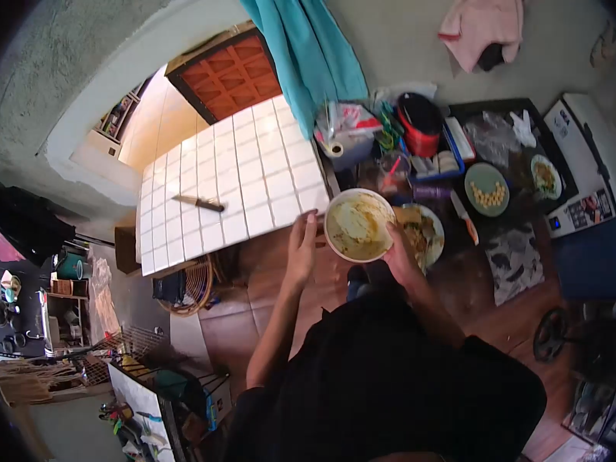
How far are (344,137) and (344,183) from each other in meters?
0.211

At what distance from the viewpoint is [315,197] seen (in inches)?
25.60

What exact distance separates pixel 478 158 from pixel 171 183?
1217mm

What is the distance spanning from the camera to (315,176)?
0.662 metres

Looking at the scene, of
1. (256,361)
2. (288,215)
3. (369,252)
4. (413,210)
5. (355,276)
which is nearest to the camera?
(256,361)

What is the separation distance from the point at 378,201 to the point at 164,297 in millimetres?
1408

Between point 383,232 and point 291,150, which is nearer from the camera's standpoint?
point 383,232

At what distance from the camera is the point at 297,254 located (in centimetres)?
43.4

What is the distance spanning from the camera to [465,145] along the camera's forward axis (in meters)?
0.728

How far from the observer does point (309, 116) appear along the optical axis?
635mm

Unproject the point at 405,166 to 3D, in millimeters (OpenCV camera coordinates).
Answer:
(300, -203, 675)

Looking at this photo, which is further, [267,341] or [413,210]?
[413,210]

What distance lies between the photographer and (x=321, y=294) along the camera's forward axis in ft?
4.749

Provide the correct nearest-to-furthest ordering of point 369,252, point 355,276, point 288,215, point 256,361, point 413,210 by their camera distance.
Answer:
point 256,361, point 369,252, point 288,215, point 413,210, point 355,276

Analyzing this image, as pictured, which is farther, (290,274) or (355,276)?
(355,276)

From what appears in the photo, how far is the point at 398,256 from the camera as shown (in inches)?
16.88

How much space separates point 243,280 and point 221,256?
224 mm

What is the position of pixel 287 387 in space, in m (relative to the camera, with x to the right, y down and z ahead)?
(-0.134, 0.938, 1.200)

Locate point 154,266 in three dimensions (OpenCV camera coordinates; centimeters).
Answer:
(-57.5, 13.1, 74.2)

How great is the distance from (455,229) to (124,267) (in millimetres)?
1753

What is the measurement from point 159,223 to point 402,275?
2.709 ft

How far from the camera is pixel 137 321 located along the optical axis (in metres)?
1.818

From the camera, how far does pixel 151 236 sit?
76.5cm
